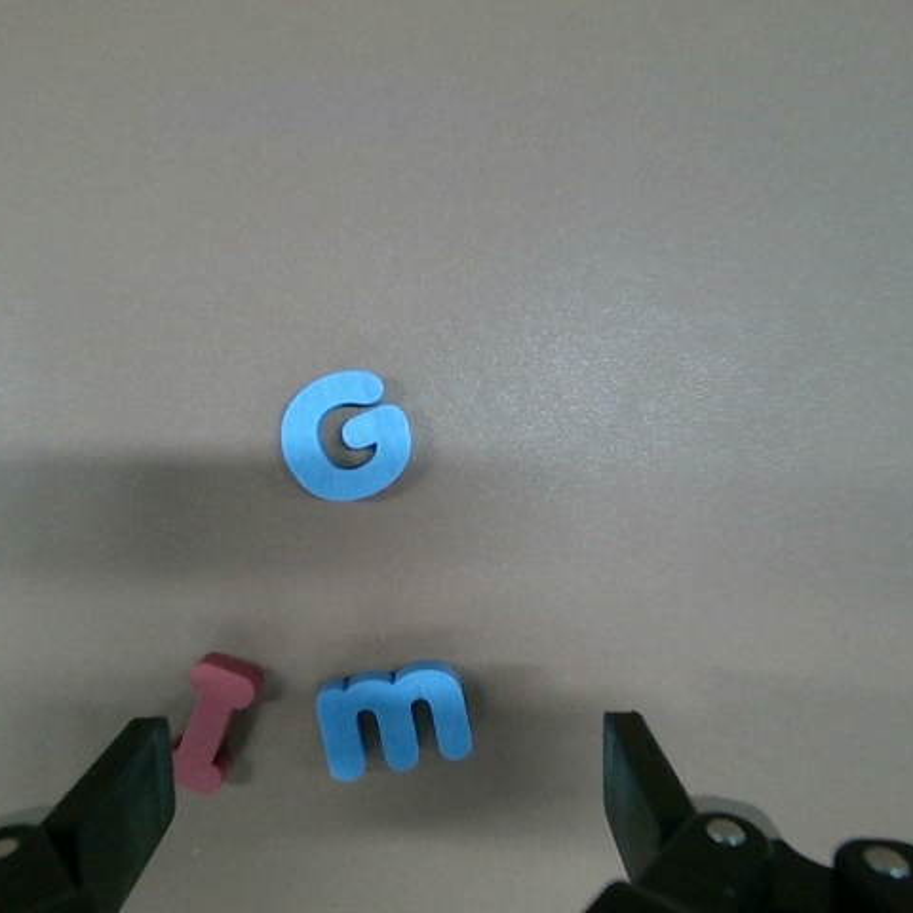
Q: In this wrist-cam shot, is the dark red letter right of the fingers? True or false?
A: False
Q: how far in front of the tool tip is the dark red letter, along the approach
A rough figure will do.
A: The dark red letter is 18 millimetres ahead.
